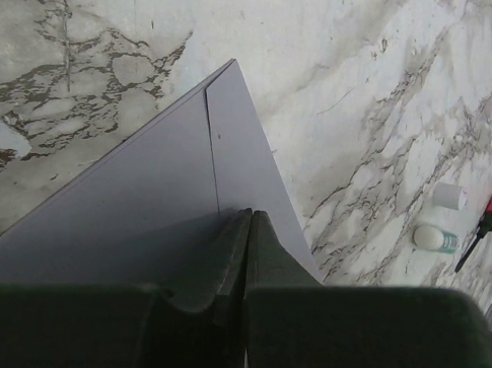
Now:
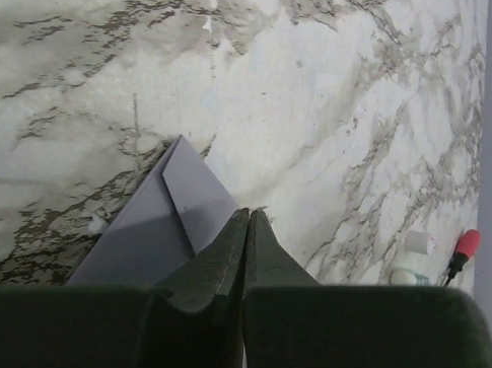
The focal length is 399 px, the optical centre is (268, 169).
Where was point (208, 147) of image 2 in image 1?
[181, 47]
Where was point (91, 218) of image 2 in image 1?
out of view
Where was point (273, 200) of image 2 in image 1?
[273, 129]
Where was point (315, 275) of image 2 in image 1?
[326, 225]
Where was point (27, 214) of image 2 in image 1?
out of view
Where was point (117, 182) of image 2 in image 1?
[36, 79]
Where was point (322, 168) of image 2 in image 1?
[339, 97]
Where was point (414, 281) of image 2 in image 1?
[441, 240]
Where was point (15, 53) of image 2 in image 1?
out of view
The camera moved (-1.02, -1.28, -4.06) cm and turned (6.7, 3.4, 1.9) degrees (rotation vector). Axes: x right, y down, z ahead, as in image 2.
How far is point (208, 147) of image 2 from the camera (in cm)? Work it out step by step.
Match in image 1: (181, 47)
Lens distortion: small
Without the rotation = (181, 47) rotated by (-6.7, -3.4, -1.9) degrees = (155, 98)
Parallax in x = 155 − 208 = -53 px
Pixels from centre = 155 − 268 = -113 px
Depth = (focal length × move right − pixels from centre × move ahead) / parallax = (399 × (-1.02) − (-113) × (-4.06)) / (-53) = (-406.98 − 458.78) / (-53) = -865.76 / (-53) = 16.3 cm
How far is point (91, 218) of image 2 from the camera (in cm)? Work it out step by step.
Match in image 1: out of view, so can't triangulate
Depth ≈ 12.4 cm
